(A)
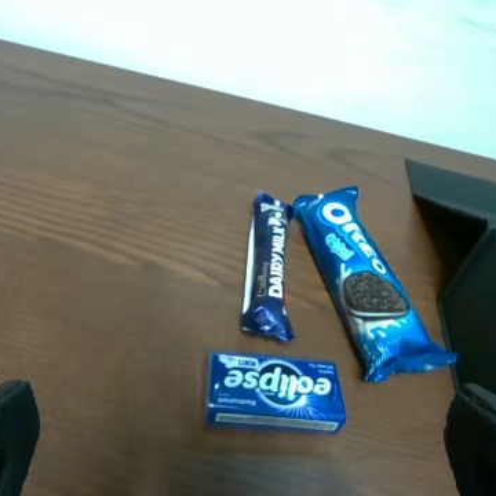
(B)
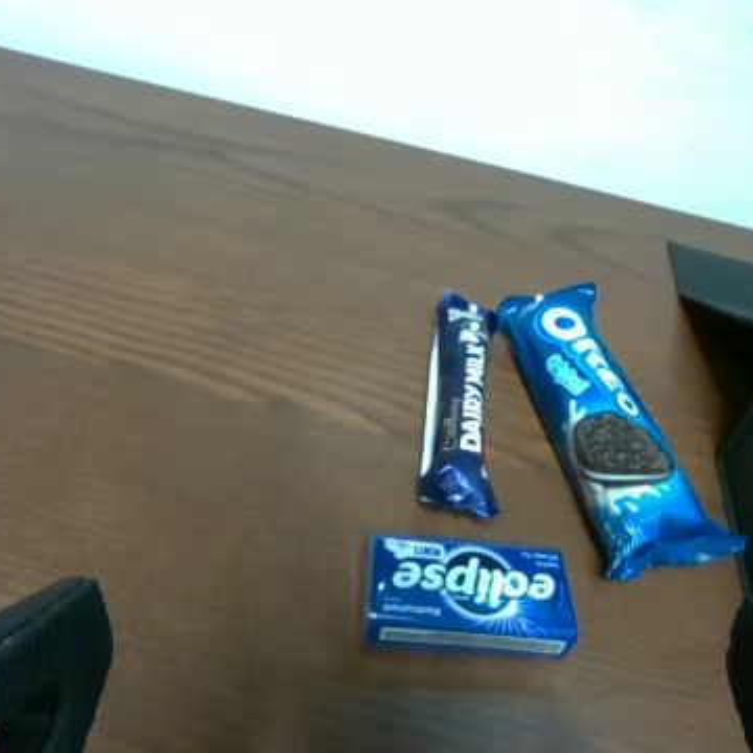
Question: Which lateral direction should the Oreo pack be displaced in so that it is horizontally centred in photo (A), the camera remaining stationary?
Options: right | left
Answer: left

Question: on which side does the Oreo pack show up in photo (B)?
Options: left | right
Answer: right

